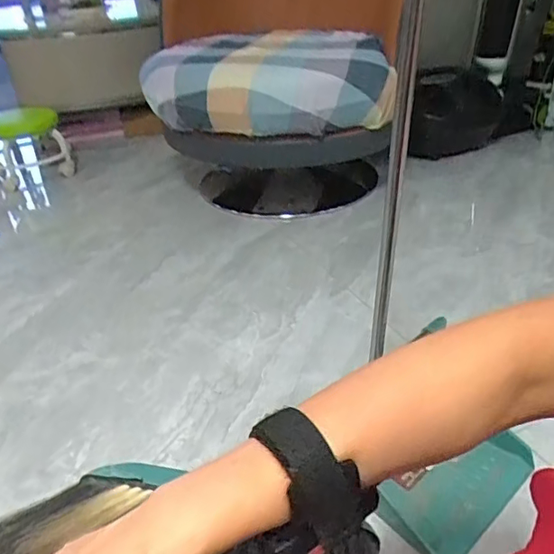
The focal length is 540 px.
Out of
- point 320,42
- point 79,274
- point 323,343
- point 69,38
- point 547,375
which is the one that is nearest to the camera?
point 547,375

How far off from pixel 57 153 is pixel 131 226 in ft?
2.01

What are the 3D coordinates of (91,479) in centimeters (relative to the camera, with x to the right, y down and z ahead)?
(-15.4, 16.9, 44.6)

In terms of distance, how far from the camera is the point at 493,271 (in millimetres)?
1234

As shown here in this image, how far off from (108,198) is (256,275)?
89.1cm

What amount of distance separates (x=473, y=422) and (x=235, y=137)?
3.885ft

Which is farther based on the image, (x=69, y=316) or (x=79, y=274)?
(x=79, y=274)

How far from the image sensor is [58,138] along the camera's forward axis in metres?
1.94

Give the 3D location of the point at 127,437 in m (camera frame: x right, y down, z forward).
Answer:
(-0.245, 0.262, 0.878)

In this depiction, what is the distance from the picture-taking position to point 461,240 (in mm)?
1371

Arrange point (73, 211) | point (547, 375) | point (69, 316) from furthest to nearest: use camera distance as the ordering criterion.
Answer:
point (73, 211), point (69, 316), point (547, 375)

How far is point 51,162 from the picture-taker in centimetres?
197.9

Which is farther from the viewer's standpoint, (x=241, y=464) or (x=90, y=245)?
(x=90, y=245)

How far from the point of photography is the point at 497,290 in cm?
122.1

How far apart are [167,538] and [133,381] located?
2.607 ft

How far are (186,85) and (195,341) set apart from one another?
2.140ft

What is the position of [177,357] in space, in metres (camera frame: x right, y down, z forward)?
(-0.197, 0.159, 1.056)

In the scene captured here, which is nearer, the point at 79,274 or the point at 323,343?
the point at 323,343

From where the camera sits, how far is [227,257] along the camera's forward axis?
134.0 centimetres

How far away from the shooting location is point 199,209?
1.61m

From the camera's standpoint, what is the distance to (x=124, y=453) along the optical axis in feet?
2.78

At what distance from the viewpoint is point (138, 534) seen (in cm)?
24.2

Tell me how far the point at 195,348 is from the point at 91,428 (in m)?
0.25
